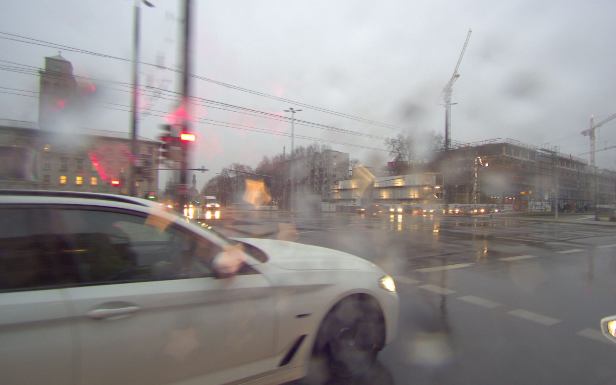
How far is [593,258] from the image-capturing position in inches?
925

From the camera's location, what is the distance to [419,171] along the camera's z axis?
71125 mm

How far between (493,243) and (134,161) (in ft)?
60.6

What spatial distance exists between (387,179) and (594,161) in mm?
54207

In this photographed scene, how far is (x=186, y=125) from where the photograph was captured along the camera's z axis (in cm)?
998

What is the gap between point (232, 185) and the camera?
17.3m

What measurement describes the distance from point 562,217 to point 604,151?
217 inches

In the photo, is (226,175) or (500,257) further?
(226,175)

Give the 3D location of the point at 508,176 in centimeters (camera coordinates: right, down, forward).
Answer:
(4988, -451, 7965)

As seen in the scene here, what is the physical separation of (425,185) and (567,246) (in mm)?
65028

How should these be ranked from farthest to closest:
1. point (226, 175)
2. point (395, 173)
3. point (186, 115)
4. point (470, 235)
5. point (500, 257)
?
1. point (395, 173)
2. point (470, 235)
3. point (226, 175)
4. point (186, 115)
5. point (500, 257)

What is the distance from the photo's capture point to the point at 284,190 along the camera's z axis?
4389cm

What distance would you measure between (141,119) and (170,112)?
391 inches

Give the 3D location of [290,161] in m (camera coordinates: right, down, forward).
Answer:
(-2.82, -4.64, 45.41)

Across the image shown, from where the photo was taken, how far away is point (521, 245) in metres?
9.95

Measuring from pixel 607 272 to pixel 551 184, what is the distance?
451 inches

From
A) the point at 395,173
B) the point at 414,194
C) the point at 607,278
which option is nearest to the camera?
the point at 607,278

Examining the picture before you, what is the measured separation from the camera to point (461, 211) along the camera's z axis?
144 feet

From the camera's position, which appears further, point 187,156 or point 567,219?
point 567,219

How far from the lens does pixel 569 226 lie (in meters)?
24.7

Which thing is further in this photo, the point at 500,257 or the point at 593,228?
the point at 593,228

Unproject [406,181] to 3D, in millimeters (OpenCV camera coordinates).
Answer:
(22141, -2956, 73081)

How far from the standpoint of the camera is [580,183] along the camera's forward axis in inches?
954
